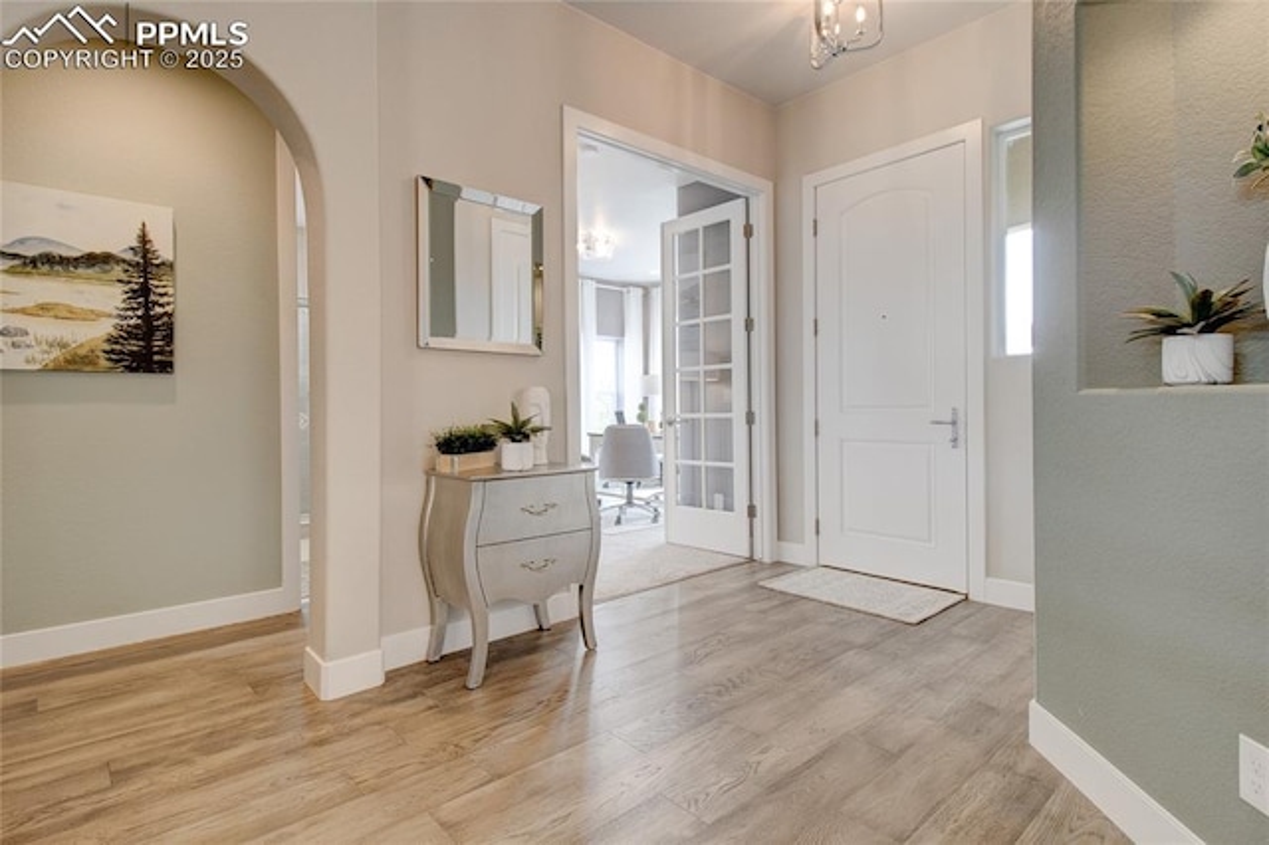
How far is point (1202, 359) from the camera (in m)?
1.505
